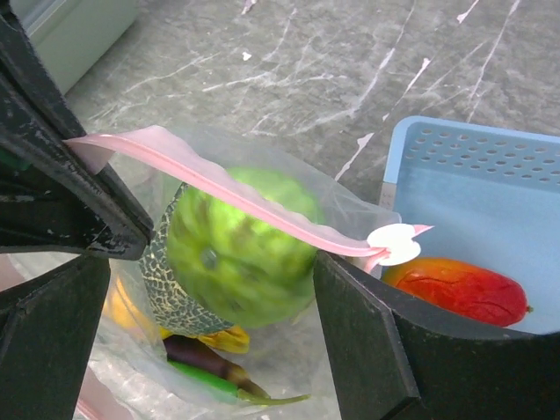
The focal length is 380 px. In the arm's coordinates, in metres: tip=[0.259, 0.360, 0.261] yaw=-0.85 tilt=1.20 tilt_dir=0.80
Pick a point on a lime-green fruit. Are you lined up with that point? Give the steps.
Lime-green fruit: at (242, 264)
Spot straight below the gripper: (213, 259)
Offset right in the picture ≈ 0.012 m
Offset up in the picture ≈ -0.003 m
Picture right, in the arm's axes = (cos(yaw), sin(yaw)) = (cos(-0.85), sin(-0.85)) = (0.660, -0.751)
Picture up, in the arm's axes = (-sin(yaw), cos(yaw)) = (0.751, 0.660)
Move = offset right × picture right + offset up × picture up = 0.012 × (0.660, -0.751) + (-0.003) × (0.751, 0.660) = (0.006, -0.011) m
Target = tip + move = (0.259, 0.360) + (0.006, -0.011) = (0.265, 0.349) m
Distance to move = √(0.006² + (-0.011)²) = 0.013 m
Lined up (within 0.02 m)? 0.013 < 0.02, so yes
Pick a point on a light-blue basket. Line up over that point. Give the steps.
Light-blue basket: at (487, 182)
Spot straight below the gripper: (213, 259)
Offset right in the picture ≈ 0.223 m
Offset up in the picture ≈ 0.117 m
Picture right, in the arm's axes = (cos(yaw), sin(yaw)) = (cos(-0.85), sin(-0.85)) = (0.660, -0.751)
Picture up, in the arm's axes = (-sin(yaw), cos(yaw)) = (0.751, 0.660)
Move = offset right × picture right + offset up × picture up = 0.223 × (0.660, -0.751) + 0.117 × (0.751, 0.660) = (0.235, -0.090) m
Target = tip + move = (0.259, 0.360) + (0.235, -0.090) = (0.494, 0.270) m
Distance to move = √(0.235² + (-0.090)²) = 0.252 m
Lined up before moving (within 0.02 m)? 0.252 ≥ 0.02, so no
